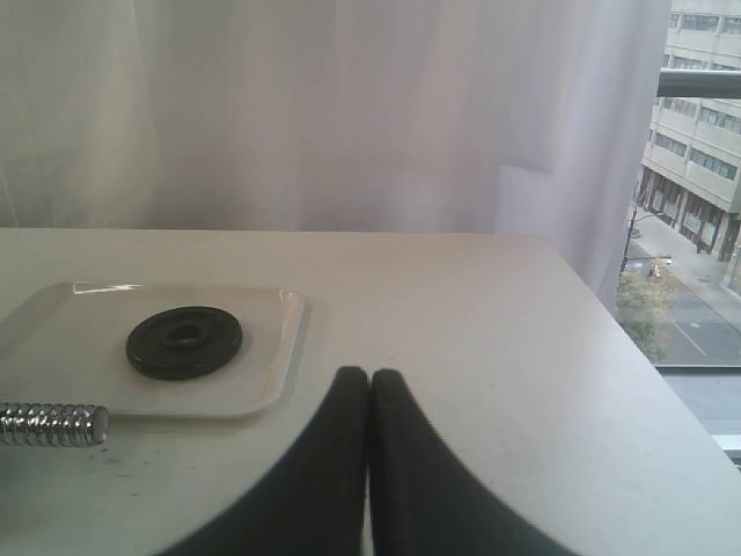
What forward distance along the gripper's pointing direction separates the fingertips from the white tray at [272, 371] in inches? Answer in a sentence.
Projected onto the approach axis, the distance from the fingertips to the white tray at [272, 371] comes to 12.2 inches.

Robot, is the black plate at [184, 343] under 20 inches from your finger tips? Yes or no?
Yes

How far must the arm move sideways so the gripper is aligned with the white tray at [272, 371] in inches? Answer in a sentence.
The arm's lateral step to align the jaws with the white tray at [272, 371] is 3.0 inches left.

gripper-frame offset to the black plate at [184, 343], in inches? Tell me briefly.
You'd move 5.9 inches left, 6.6 inches down and 12.8 inches forward.

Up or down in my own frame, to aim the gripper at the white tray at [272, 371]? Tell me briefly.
Move the gripper down.

